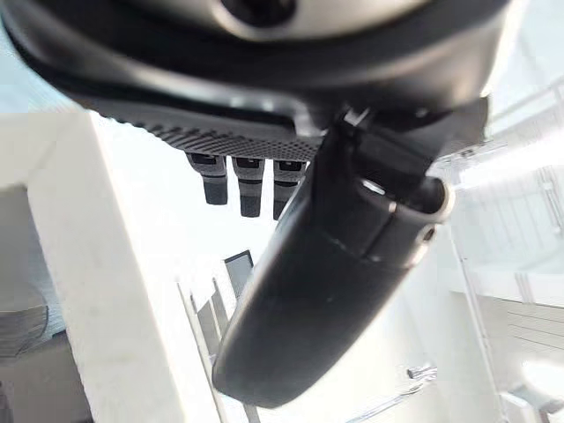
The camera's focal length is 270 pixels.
At what distance from the camera does pixel (389, 293) appear in m? A rough figure will do. Number only.
Answer: 0.07
What is the Euclidean distance between pixel (129, 27) and pixel (191, 21) in m? A rough figure will do. Number only.
Answer: 0.01
Pixel (266, 41) to pixel (424, 144), how far in m? A rough figure will do. Number only.
Answer: 0.04
0.1 metres: is pixel (424, 144) farther than that from the camera? (yes/no)
Answer: no
